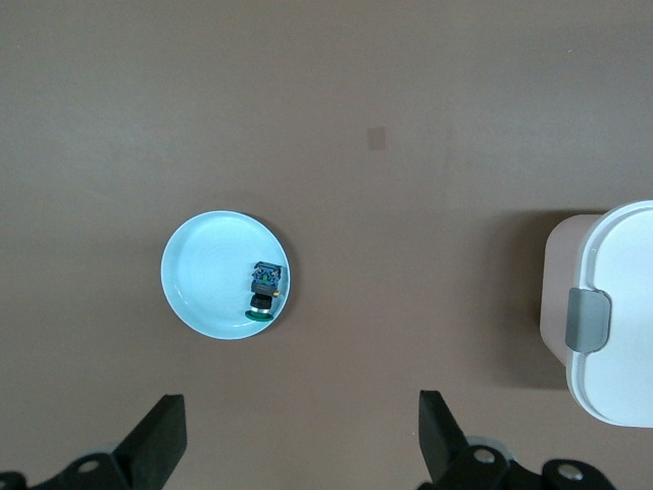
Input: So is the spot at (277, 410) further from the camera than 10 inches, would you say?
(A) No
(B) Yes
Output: B
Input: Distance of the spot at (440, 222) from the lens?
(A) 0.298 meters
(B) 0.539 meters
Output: B
